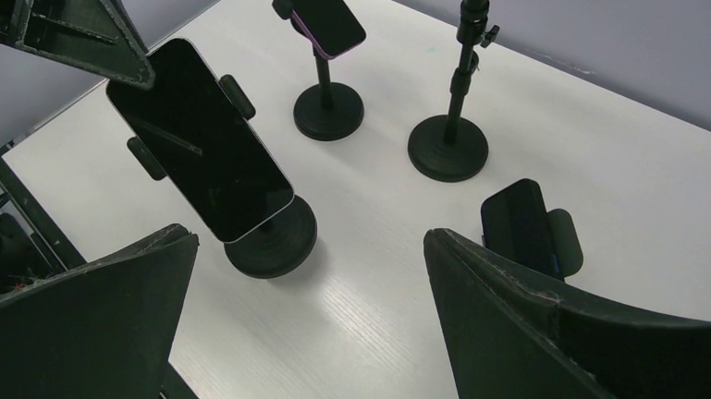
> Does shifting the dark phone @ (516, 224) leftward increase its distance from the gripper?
No
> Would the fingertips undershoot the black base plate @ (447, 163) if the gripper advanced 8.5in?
Yes
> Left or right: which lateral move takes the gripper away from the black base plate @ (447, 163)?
left
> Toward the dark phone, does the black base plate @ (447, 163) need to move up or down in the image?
down
